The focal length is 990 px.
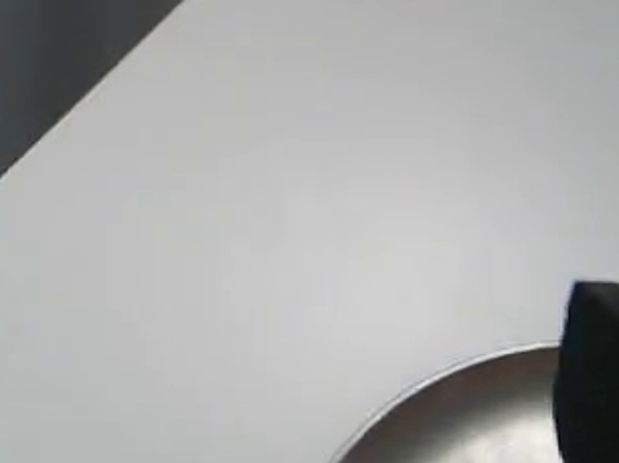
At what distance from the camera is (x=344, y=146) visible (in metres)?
0.534

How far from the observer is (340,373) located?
461mm

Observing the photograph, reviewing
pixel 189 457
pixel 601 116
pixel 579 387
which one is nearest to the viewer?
pixel 579 387

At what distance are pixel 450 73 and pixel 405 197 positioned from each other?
0.086 metres

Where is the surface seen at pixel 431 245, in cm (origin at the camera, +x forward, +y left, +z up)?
(49.1, -5.9, -0.6)

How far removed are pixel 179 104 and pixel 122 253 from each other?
4.10 inches

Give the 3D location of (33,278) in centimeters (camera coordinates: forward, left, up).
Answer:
(51.8, 14.5, -2.5)

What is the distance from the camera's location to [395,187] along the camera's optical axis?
0.514 meters

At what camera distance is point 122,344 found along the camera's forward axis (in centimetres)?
48.6

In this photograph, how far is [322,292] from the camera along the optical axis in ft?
1.592

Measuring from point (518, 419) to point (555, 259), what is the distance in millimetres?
85

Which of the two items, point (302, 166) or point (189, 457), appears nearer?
point (189, 457)

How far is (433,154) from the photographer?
52.1cm

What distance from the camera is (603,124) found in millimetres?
515

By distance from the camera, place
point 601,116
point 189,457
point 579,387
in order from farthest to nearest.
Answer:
point 601,116, point 189,457, point 579,387

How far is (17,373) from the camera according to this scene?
486 mm

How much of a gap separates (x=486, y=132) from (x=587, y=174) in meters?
0.055

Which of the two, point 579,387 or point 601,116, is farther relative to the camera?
point 601,116

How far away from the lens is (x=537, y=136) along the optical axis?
1.697 ft

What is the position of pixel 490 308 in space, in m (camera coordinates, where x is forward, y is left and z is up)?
(0.468, -0.082, -0.034)

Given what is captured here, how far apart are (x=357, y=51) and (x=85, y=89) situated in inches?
28.46

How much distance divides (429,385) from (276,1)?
0.283 metres

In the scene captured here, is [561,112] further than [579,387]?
Yes
